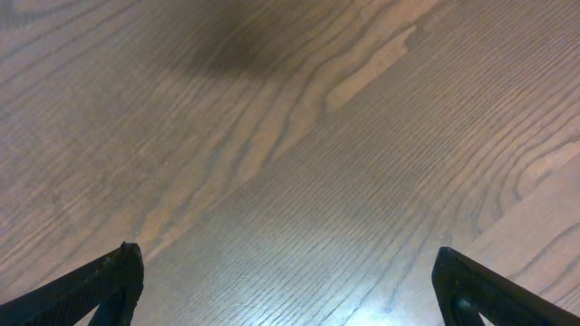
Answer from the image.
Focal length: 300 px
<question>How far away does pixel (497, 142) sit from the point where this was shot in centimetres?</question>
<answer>About 28.3 centimeters.</answer>
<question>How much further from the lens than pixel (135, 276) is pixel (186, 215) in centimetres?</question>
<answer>About 18.4 centimeters.</answer>
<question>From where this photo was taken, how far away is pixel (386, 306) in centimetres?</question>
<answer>About 27.5 centimeters.</answer>
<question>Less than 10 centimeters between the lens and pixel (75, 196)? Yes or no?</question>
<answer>No.</answer>
